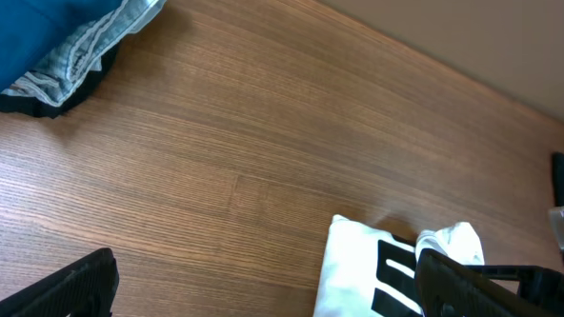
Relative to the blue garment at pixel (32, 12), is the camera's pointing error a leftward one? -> No.
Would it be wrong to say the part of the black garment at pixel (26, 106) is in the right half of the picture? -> Yes.
